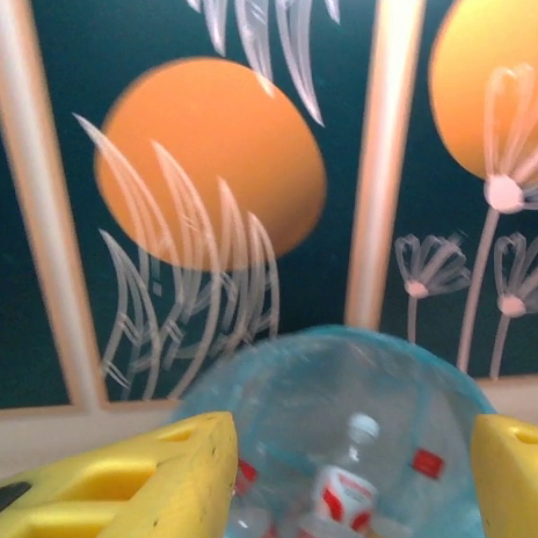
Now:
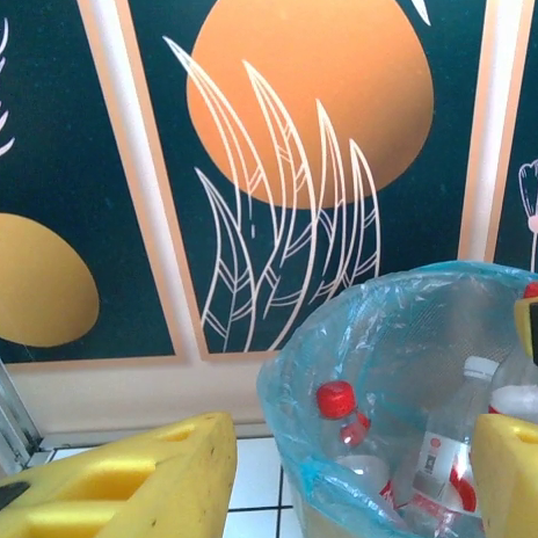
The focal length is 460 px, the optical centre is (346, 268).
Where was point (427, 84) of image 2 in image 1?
[320, 172]
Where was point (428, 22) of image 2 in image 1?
[321, 124]
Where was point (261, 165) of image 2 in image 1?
[167, 231]
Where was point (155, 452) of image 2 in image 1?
on the gripper
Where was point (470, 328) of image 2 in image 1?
[350, 385]
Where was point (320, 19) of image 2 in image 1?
[225, 111]
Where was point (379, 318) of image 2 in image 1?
[269, 377]
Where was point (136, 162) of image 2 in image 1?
[41, 223]
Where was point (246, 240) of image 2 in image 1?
[151, 297]
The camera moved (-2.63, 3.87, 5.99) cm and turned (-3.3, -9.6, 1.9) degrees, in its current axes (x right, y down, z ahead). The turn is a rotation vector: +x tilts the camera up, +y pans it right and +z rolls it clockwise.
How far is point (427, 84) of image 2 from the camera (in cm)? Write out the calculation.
In image 1: (320, 172)
Lens distortion: small
With the camera's turn undone = (320, 172) rotated by (3.3, 9.6, -1.9) degrees = (394, 143)
Parallax in y = 143 − 84 = 59 px
Pixels from centre = 143 − 268 = -125 px
Depth = (focal length × move down − pixels from centre × move ahead) ÷ parallax = (460 × 3.87 − (-125) × 5.99) ÷ 59 = (1780.2 − (-748.75)) ÷ 59 = 2528.95 ÷ 59 = 42.9 cm
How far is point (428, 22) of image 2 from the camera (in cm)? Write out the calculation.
In image 1: (321, 124)
Lens distortion: small
With the camera's turn undone = (321, 124) rotated by (3.3, 9.6, -1.9) degrees = (393, 93)
Parallax in y = 93 − 22 = 71 px
Pixels from centre = 93 − 268 = -175 px
Depth = (focal length × move down − pixels from centre × move ahead) ÷ parallax = (460 × 3.87 − (-175) × 5.99) ÷ 71 = (1780.2 − (-1048.25)) ÷ 71 = 2828.45 ÷ 71 = 39.8 cm
